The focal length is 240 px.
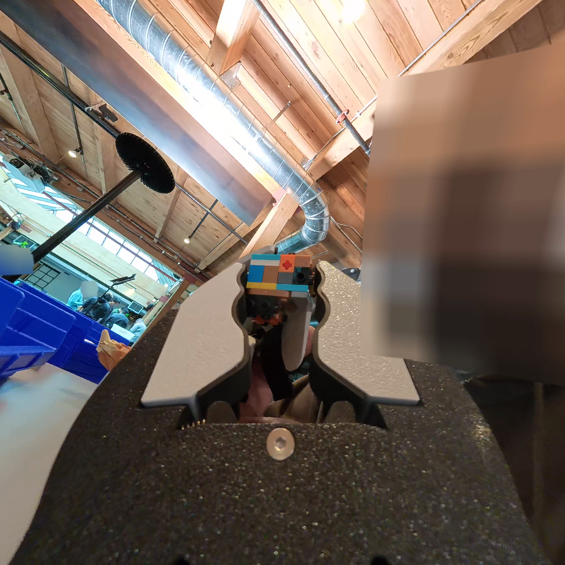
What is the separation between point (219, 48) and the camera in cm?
189.8

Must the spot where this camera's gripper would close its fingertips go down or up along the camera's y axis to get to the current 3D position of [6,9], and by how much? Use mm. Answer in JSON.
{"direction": "up", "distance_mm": 2039}

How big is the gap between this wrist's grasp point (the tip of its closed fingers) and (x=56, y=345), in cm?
42.6

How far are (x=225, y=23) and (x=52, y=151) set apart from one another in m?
4.995

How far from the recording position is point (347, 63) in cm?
193.3

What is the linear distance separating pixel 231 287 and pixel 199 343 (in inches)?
1.29

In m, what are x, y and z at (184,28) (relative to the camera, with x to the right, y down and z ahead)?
(-0.900, -2.327, 2.173)

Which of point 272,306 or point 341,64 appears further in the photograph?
point 341,64

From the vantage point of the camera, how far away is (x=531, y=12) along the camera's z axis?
55.46 inches

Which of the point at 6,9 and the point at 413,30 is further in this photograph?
the point at 6,9

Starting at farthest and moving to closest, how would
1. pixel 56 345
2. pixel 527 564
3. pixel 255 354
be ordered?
pixel 56 345 > pixel 255 354 > pixel 527 564

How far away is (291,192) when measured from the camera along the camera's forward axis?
2185mm

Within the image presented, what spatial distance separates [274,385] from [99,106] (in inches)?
174.38

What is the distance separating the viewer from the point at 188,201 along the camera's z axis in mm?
4428

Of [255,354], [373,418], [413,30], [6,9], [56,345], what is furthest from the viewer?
[6,9]

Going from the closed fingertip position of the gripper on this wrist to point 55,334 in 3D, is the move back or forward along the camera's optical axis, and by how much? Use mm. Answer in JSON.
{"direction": "forward", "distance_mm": 223}

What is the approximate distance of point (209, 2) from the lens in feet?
6.584

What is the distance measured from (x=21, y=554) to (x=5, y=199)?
775.1cm

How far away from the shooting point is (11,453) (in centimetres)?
18.9

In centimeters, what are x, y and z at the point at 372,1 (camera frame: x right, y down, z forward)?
(62.1, -192.8, 162.7)

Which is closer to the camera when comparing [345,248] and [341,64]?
[341,64]

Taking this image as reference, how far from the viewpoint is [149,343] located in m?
0.078

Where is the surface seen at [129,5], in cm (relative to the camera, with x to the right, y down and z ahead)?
(-100.3, -181.5, 155.5)

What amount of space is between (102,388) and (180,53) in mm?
2386

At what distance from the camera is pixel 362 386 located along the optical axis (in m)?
0.065

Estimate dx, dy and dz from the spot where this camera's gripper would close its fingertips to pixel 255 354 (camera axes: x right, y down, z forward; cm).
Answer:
(-2.2, 7.0, 5.7)

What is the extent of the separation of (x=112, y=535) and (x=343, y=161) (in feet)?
9.731
